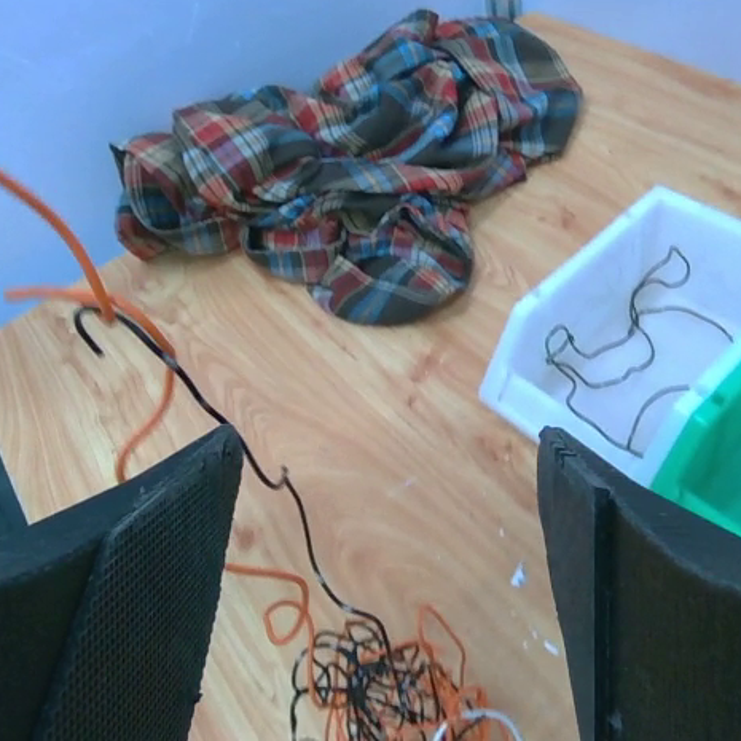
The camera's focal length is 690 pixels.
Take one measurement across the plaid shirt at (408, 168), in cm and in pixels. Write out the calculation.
True span ~ 37.5 cm
Endpoints: (202, 254), (580, 97)
Span in pixels = sqrt((580 - 202)**2 + (254 - 97)**2) = 409 px
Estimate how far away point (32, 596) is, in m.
0.07
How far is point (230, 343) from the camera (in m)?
0.55
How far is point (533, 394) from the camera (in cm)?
41.1
